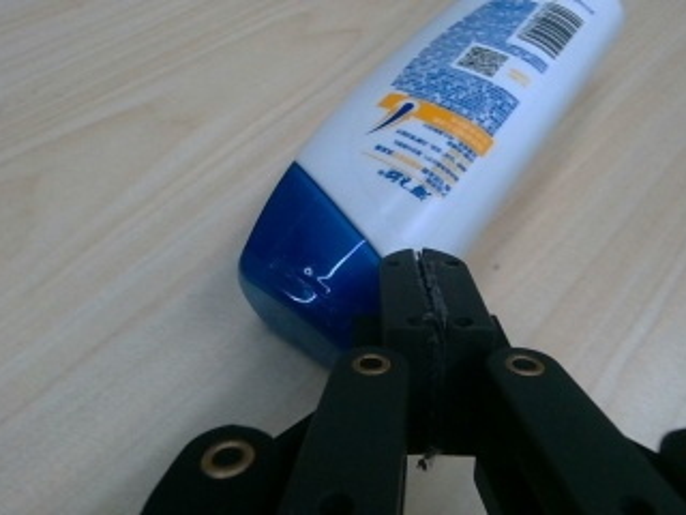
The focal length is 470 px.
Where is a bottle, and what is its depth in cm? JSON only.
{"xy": [395, 185], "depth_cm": 12.2}
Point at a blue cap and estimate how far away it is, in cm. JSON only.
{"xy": [309, 262], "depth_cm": 11.6}
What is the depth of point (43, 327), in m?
0.129
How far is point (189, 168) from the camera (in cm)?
15.7
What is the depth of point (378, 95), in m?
0.136
